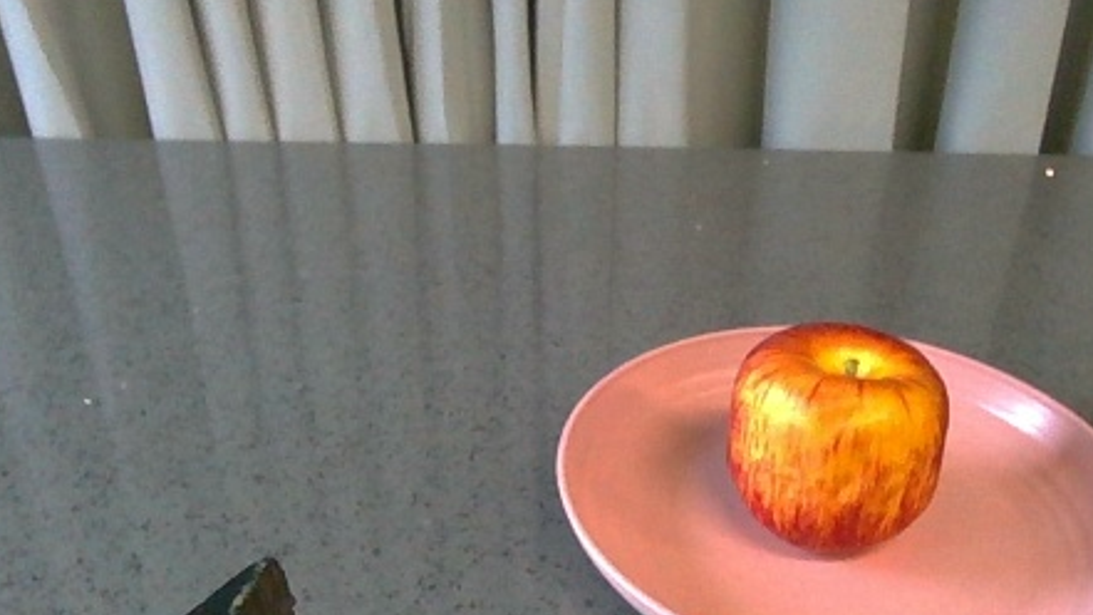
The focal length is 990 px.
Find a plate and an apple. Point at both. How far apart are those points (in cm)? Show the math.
Plate: pixel (995, 596), depth ~ 31.3 cm
Apple: pixel (841, 405), depth ~ 29.5 cm
Difference in the image plane ~ 8.1 cm
Depth difference = 31.3 - 29.5 = 1.8 cm
Straight-line distance = sqrt(difference in the image plane**2 + depth difference**2) = sqrt(8.1**2 + 1.8**2) = 8.3 cm
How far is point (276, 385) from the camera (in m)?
0.427
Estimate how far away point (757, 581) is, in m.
0.317
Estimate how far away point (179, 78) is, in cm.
69.1
